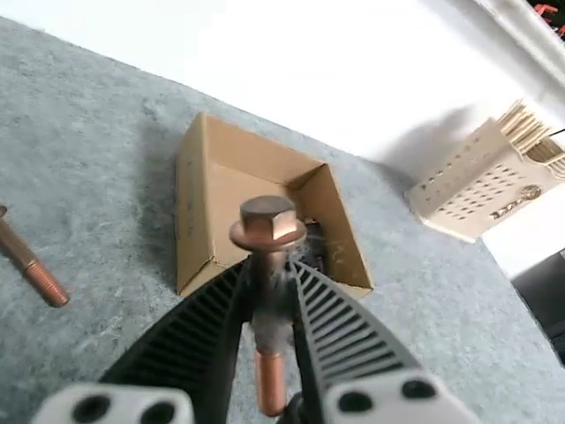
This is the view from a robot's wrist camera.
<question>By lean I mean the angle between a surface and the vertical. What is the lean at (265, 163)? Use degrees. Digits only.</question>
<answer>1</answer>
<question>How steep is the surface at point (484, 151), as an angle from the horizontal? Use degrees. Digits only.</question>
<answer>89</answer>
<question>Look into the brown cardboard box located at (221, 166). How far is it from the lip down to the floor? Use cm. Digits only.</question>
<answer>5.0</answer>
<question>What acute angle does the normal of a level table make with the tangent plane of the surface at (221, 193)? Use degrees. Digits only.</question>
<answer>88</answer>
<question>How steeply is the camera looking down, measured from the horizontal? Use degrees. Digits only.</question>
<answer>34</answer>
